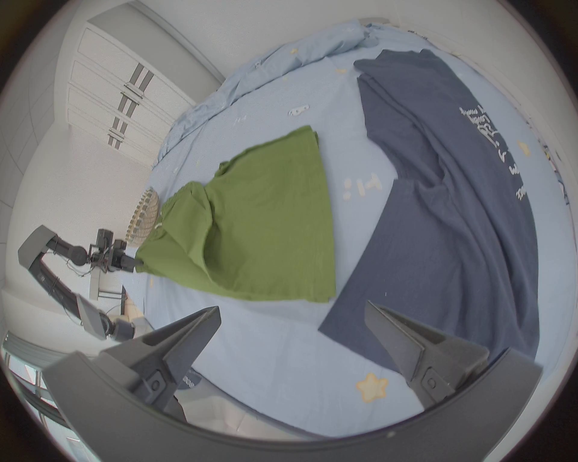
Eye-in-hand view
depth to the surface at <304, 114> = 28 centimeters
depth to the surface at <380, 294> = 14 centimeters
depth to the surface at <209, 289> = 23 centimeters
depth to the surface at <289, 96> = 34 centimeters
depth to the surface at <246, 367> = 18 centimeters
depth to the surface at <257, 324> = 19 centimeters
